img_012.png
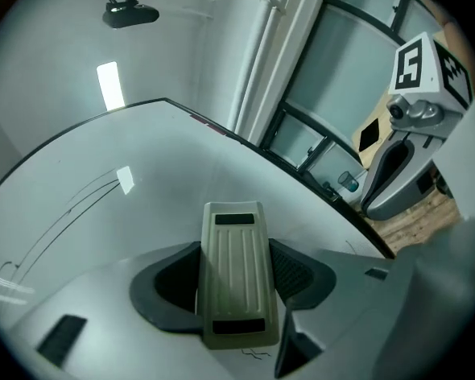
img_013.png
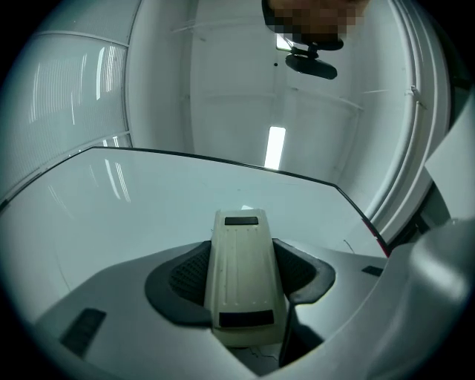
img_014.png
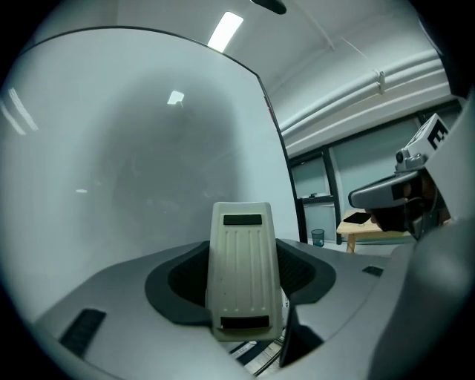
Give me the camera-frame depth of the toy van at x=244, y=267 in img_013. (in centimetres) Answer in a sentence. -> Seen from the camera, the toy van at x=244, y=267 in img_013 lies at a depth of 7.2cm.
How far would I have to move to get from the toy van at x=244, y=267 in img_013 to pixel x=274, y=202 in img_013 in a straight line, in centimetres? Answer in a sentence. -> The segment joining the toy van at x=244, y=267 in img_013 and pixel x=274, y=202 in img_013 has a length of 12.6cm.
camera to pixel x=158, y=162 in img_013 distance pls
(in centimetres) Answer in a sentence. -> The estimated depth of pixel x=158, y=162 in img_013 from the camera is 25.5cm.
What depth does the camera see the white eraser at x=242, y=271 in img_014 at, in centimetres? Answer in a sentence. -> The white eraser at x=242, y=271 in img_014 has a depth from the camera of 7.3cm.
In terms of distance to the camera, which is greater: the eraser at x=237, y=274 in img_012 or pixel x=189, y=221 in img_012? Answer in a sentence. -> Between the eraser at x=237, y=274 in img_012 and pixel x=189, y=221 in img_012, the more distant from the lens is pixel x=189, y=221 in img_012.
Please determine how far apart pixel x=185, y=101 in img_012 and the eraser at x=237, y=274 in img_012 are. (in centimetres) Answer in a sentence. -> The eraser at x=237, y=274 in img_012 lies at a distance from pixel x=185, y=101 in img_012 of about 270.2cm.
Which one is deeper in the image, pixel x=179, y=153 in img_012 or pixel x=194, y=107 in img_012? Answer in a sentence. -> Measured from the camera, the farther of pixel x=194, y=107 in img_012 and pixel x=179, y=153 in img_012 is pixel x=194, y=107 in img_012.
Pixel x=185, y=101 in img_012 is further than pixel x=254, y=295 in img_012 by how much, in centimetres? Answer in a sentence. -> The offset in depth of pixel x=185, y=101 in img_012 relative to pixel x=254, y=295 in img_012 is 180.4cm.
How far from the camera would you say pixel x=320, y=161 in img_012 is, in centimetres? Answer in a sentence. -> Pixel x=320, y=161 in img_012 lies at roughly 186.1cm from the camera.
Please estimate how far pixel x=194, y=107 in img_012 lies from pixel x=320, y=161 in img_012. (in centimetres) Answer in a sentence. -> distance from pixel x=194, y=107 in img_012 to pixel x=320, y=161 in img_012 is roughly 268.3cm
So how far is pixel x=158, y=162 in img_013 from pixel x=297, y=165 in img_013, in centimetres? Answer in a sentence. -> In the real scene, pixel x=158, y=162 in img_013 and pixel x=297, y=165 in img_013 are separated by 213.0cm, point to point.
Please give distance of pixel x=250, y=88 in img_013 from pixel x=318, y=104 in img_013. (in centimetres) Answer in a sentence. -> Measured point to point, pixel x=250, y=88 in img_013 and pixel x=318, y=104 in img_013 are 111.2cm apart.
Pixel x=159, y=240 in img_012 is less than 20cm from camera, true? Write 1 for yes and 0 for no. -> 1
